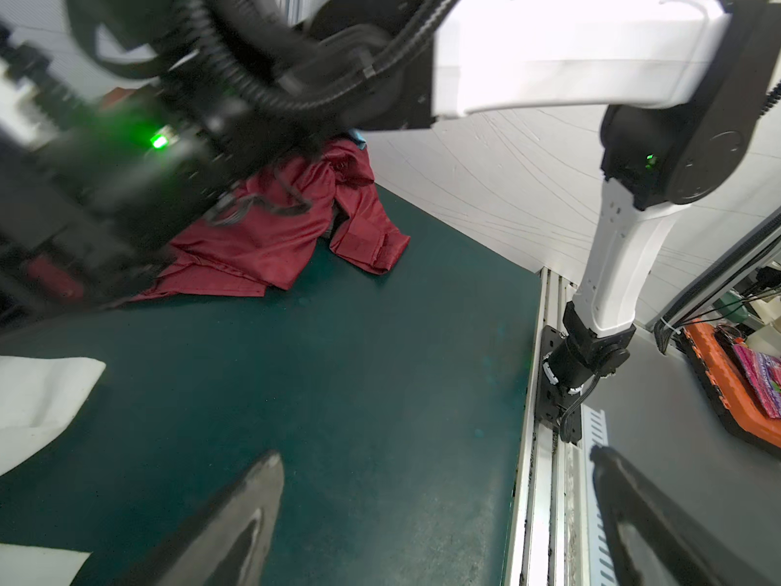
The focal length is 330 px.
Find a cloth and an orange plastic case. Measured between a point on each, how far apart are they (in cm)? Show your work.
Cloth: pixel (235, 259), depth ~ 40.8 cm
Orange plastic case: pixel (779, 436), depth ~ 58.3 cm
Offset in the image plane ~ 90.5 cm
Depth offset = 58.3 - 40.8 = 17.5 cm
Straight-line distance = sqrt(offset in the image plane**2 + depth offset**2) = sqrt(90.5**2 + 17.5**2) = 92.2 cm
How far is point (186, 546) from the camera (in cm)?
6.1
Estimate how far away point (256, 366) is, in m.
0.365
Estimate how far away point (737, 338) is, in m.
0.731
